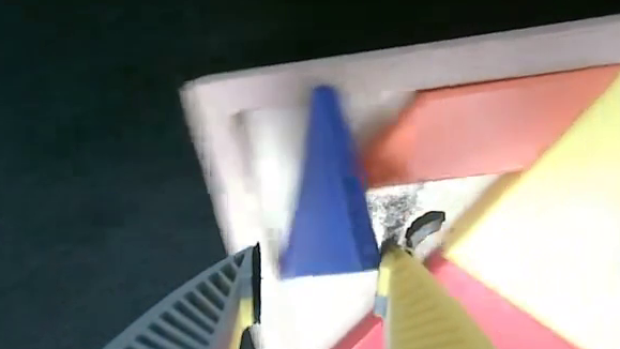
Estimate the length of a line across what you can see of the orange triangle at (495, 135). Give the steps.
Actual size ≈ 2.6 cm
Endpoints: (488, 82), (501, 174)
Apparent size = √((501 - 488)² + (174 - 82)²) = 93 px
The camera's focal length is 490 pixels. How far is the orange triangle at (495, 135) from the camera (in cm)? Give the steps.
Distance = focal length · actual size / apparent size = 490 · 2.6 / 93 = 13.7 cm
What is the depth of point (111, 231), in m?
0.157
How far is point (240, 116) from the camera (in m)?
0.131
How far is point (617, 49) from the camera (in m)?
0.118
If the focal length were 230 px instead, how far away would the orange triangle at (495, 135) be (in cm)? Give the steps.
Distance = focal length · actual size / apparent size = 230 · 2.6 / 93 = 6.4 cm
